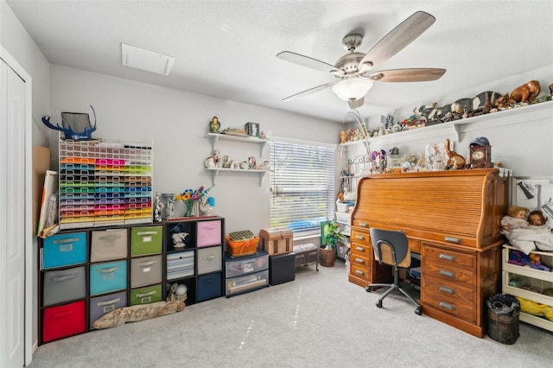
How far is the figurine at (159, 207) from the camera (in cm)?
264.8
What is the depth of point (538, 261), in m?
2.242
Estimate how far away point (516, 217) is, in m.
2.395
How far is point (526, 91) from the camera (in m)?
2.357
